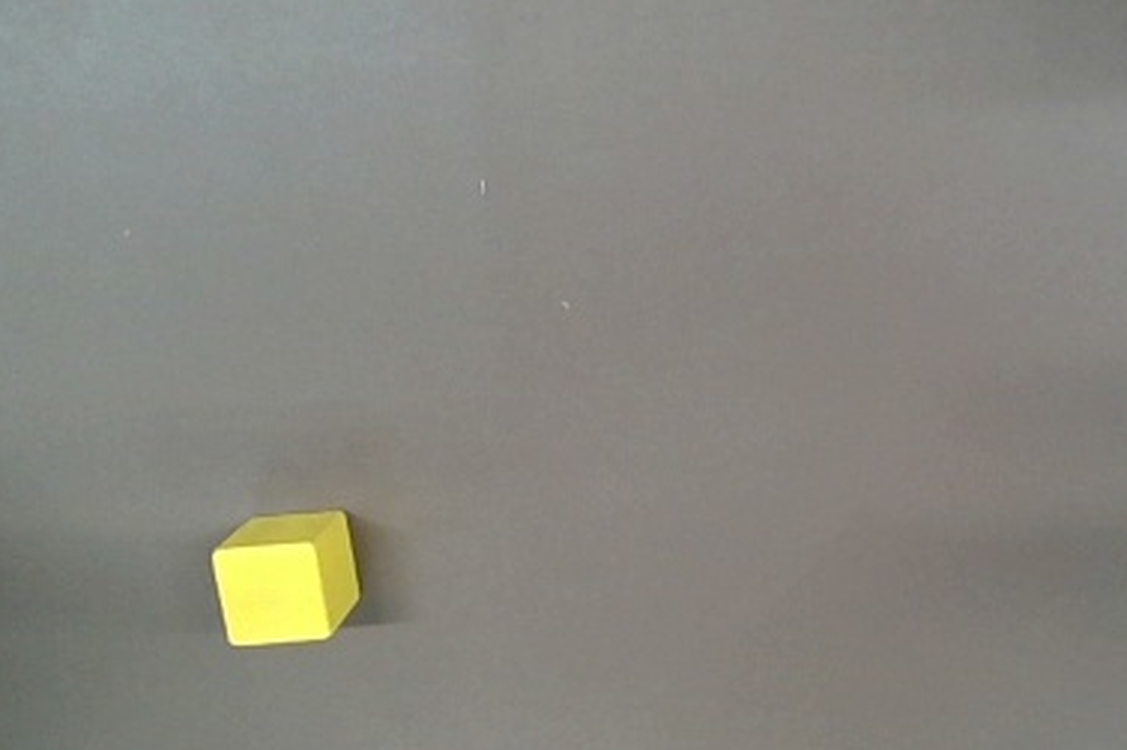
To grasp the block seen at (x=285, y=581), what opening width is needed?

2.5 inches

What distance separates the block seen at (x=285, y=581) from the camera?

21.2 inches

